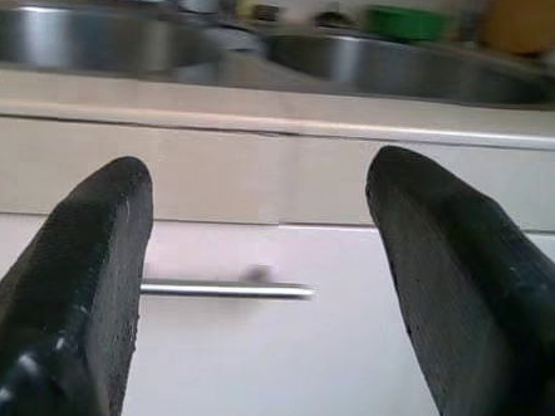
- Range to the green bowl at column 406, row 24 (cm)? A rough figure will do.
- 83 centimeters
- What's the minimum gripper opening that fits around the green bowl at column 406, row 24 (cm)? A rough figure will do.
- 6 centimeters
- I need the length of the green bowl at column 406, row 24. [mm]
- 131 millimeters
